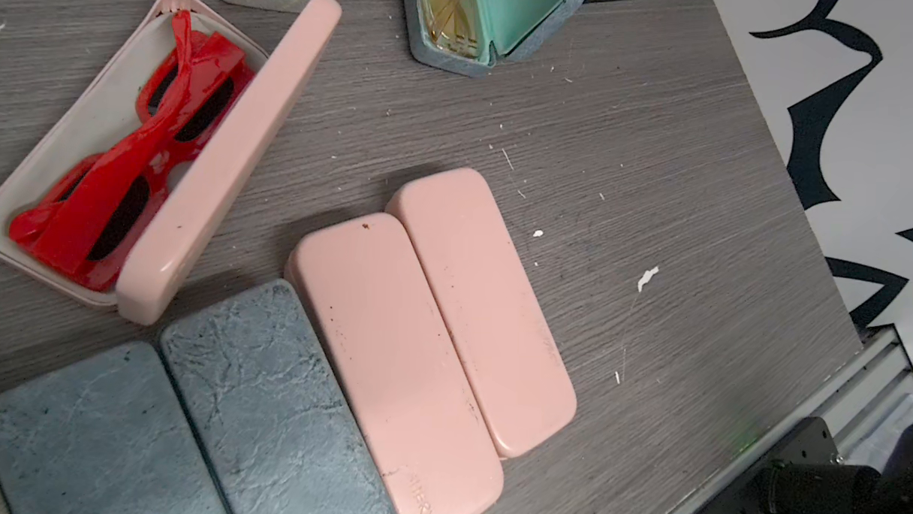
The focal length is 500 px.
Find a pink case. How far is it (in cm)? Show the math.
Position in the image: (449, 215)
Endpoints: (428, 176), (547, 438)
Apparent size = sqrt((547 - 428)^2 + (438 - 176)^2) = 288 px
Actual size ≈ 16.1 cm
Depth = focal length * actual size / apparent size = 500 * 16.1 / 288 = 28.0 cm
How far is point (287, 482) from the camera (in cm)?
22.5
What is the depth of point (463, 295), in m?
0.293
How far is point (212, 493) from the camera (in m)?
0.210
